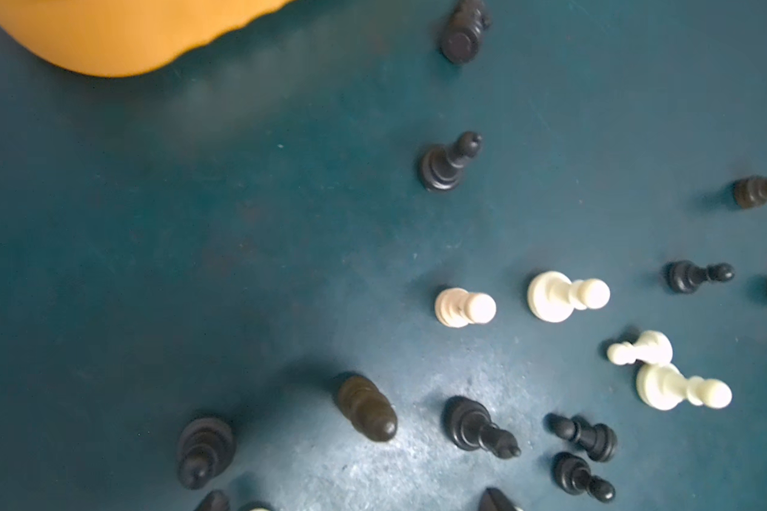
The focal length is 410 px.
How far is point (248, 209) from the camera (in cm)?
15.9
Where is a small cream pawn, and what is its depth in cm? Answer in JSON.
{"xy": [557, 294], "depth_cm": 17.2}
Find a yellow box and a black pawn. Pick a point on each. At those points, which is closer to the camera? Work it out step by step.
Yellow box: at (112, 4), depth ≈ 10.9 cm
Black pawn: at (472, 431), depth ≈ 16.1 cm
Compare the depths: 10.9 < 16.1
Answer: yellow box
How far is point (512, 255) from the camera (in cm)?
18.2
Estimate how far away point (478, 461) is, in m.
0.172
